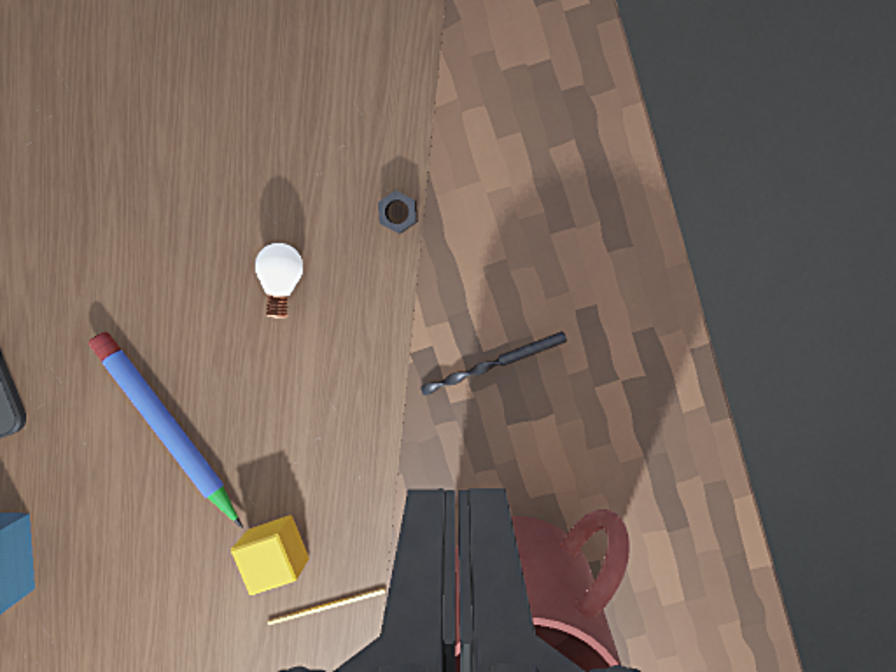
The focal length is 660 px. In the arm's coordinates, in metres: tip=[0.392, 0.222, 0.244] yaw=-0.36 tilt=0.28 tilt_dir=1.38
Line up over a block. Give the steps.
Block: at (270, 555)
Where the gripper would land: (475, 358)
Offset right in the picture ~ -0.110 m
Offset up in the picture ~ -0.102 m
Picture right, in the arm's axes = (cos(yaw), sin(yaw)) = (cos(-0.36), sin(-0.36)) = (0.936, -0.352)
Picture up, in the arm's axes = (-sin(yaw), cos(yaw)) = (0.352, 0.936)
Move = offset right * picture right + offset up * picture up = -0.110 * (0.936, -0.352) + (-0.102) * (0.352, 0.936) = (-0.139, -0.057) m
New position = tip + move = (0.392, 0.222) + (-0.139, -0.057) = (0.253, 0.165) m
Distance to move = sqrt((-0.139)**2 + (-0.057)**2) = 0.150 m
Lined up to begin with (within 0.02 m)? 0.150 >= 0.02, so no
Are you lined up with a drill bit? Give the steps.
Drill bit: at (499, 361)
Where the gripper would land: (475, 358)
Offset right in the picture ~ 0.013 m
Offset up in the picture ~ -0.001 m
Picture right, in the arm's axes = (cos(yaw), sin(yaw)) = (cos(-0.36), sin(-0.36)) = (0.936, -0.352)
Picture up, in the arm's axes = (-sin(yaw), cos(yaw)) = (0.352, 0.936)
Move = offset right * picture right + offset up * picture up = 0.013 * (0.936, -0.352) + (-0.001) * (0.352, 0.936) = (0.012, -0.006) m
New position = tip + move = (0.392, 0.222) + (0.012, -0.006) = (0.404, 0.216) m
Distance to move = sqrt(0.012**2 + (-0.006)**2) = 0.013 m
Lined up (within 0.02 m)? 0.013 < 0.02, so yes
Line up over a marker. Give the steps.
Marker: at (161, 422)
Where the gripper would land: (475, 358)
Offset right in the picture ~ -0.173 m
Offset up in the picture ~ -0.033 m
Picture right, in the arm's axes = (cos(yaw), sin(yaw)) = (cos(-0.36), sin(-0.36)) = (0.936, -0.352)
Picture up, in the arm's axes = (-sin(yaw), cos(yaw)) = (0.352, 0.936)
Move = offset right * picture right + offset up * picture up = -0.173 * (0.936, -0.352) + (-0.033) * (0.352, 0.936) = (-0.174, 0.030) m
New position = tip + move = (0.392, 0.222) + (-0.174, 0.030) = (0.218, 0.252) m
Distance to move = sqrt((-0.174)**2 + 0.030**2) = 0.177 m
Lined up to begin with (within 0.02 m)? 0.177 >= 0.02, so no
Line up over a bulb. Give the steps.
Bulb: at (279, 275)
Where the gripper would land: (475, 358)
Offset right in the picture ~ -0.100 m
Offset up in the picture ~ 0.047 m
Picture right, in the arm's axes = (cos(yaw), sin(yaw)) = (cos(-0.36), sin(-0.36)) = (0.936, -0.352)
Picture up, in the arm's axes = (-sin(yaw), cos(yaw)) = (0.352, 0.936)
Move = offset right * picture right + offset up * picture up = -0.100 * (0.936, -0.352) + 0.047 * (0.352, 0.936) = (-0.077, 0.079) m
New position = tip + move = (0.392, 0.222) + (-0.077, 0.079) = (0.315, 0.301) m
Distance to move = sqrt((-0.077)**2 + 0.079**2) = 0.110 m
Lined up to begin with (within 0.02 m)? 0.110 >= 0.02, so no
